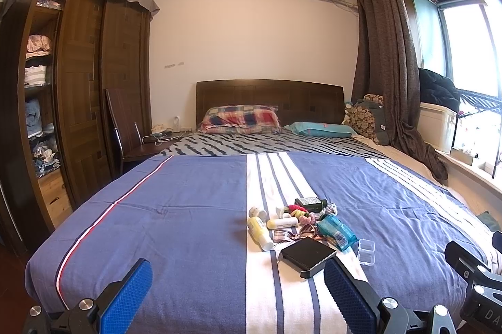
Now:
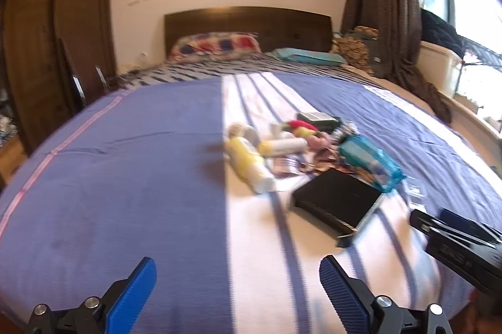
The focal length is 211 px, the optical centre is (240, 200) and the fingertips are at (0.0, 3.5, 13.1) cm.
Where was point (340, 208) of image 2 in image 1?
[305, 259]
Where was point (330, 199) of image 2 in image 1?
[301, 254]
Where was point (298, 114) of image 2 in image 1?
[296, 199]
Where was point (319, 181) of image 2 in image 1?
[297, 245]
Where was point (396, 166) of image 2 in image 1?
[354, 233]
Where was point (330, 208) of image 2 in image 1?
[300, 259]
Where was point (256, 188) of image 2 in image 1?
[263, 248]
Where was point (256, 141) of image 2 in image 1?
[266, 219]
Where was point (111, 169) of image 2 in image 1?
[169, 226]
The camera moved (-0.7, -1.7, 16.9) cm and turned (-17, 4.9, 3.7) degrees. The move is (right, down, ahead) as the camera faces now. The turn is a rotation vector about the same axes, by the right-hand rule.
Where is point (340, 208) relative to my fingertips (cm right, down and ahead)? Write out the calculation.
Same point in image 1: (305, 259)
Lens distortion: small
Corrected for the turn = (305, 259) rotated by (17, -4.9, -3.7) degrees = (285, 191)
Parallax in x = 285 − 340 = -55 px
Pixels from centre = 285 − 240 = 45 px
Depth = (focal length × move right − pixels from centre × move ahead) ÷ parallax = (211 × (-0.7) − 45 × 16.9) ÷ (-55) = (-147.7 − 760.5) ÷ (-55) = -908.2 ÷ (-55) = 16.5 cm
Right of the camera ≈ 8.5 cm
Down from the camera ≈ 0.7 cm
From the fingertips = (right, down, depth) − fingertips = (8.5, 0.7, 16.5) − (0.0, 3.5, 13.1) = (8.5, -2.8, 3.4) cm
If I closed now, would that point be between the fingertips? no
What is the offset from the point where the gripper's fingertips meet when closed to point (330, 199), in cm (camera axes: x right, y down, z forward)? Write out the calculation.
Same point in image 1: (301, 254)
Lens distortion: small
Corrected for the turn = (301, 254) rotated by (17, -4.9, -3.7) degrees = (282, 187)
Parallax in x = 282 − 330 = -48 px
Pixels from centre = 282 − 240 = 42 px
Depth = (focal length × move right − pixels from centre × move ahead) ÷ parallax = (211 × (-0.7) − 42 × 16.9) ÷ (-48) = (-147.7 − 709.8) ÷ (-48) = -857.5 ÷ (-48) = 17.9 cm
Right of the camera ≈ 8.2 cm
Down from the camera ≈ -0.1 cm
From the fingertips = (right, down, depth) − fingertips = (8.2, -0.1, 17.9) − (0.0, 3.5, 13.1) = (8.2, -3.6, 4.8) cm
If I closed now, would that point be between the fingertips? no
